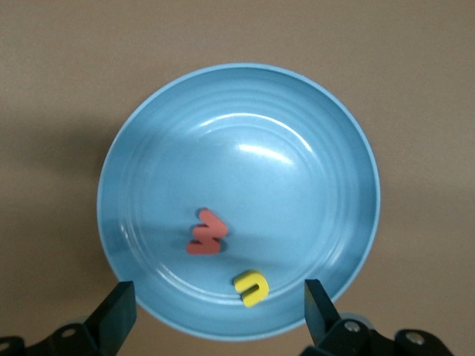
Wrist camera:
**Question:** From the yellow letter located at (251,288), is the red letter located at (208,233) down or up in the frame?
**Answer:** up

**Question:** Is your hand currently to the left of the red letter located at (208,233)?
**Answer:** No.

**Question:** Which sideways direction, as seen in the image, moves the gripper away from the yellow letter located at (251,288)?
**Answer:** left

